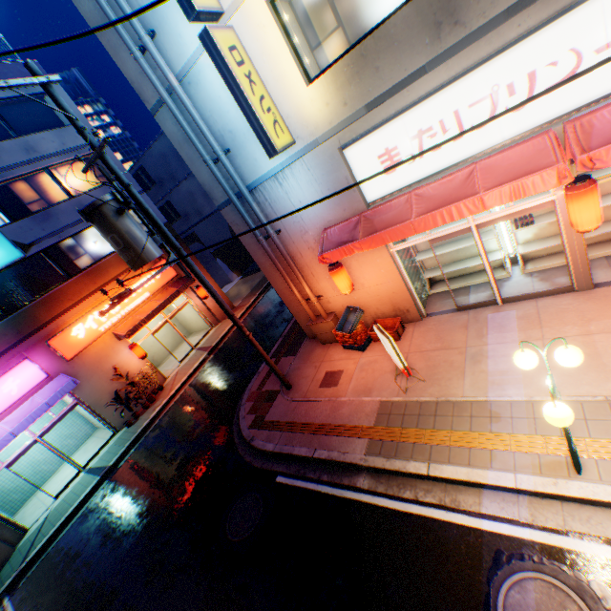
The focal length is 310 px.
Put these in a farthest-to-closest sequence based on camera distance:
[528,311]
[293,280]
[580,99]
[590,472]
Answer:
1. [293,280]
2. [528,311]
3. [580,99]
4. [590,472]

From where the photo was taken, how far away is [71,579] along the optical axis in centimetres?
873

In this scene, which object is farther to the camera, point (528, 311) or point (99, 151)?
point (528, 311)

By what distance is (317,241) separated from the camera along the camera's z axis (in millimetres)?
8969

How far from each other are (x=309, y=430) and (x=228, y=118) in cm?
831

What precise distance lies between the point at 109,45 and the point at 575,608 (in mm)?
13900

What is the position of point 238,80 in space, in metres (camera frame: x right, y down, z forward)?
(-1.38, -4.60, 6.25)

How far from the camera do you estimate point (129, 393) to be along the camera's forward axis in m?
15.2

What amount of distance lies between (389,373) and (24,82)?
10.2m

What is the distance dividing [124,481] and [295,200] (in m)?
11.8

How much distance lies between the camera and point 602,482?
14.1 ft

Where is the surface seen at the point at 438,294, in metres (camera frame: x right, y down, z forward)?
(4.28, -0.35, 9.81)

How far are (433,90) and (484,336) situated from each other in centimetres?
553

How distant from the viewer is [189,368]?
16328 millimetres

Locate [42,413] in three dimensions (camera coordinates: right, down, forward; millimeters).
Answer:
(-10345, 4262, 12016)

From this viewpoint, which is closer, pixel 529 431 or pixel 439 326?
pixel 529 431

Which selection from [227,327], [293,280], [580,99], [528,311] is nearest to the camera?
[580,99]

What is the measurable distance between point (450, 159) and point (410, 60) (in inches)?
80.1

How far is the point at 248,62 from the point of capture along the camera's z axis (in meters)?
6.63

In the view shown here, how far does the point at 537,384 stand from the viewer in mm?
5871

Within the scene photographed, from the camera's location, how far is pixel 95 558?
350 inches

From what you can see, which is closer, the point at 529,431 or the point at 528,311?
the point at 529,431

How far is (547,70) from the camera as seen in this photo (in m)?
5.19
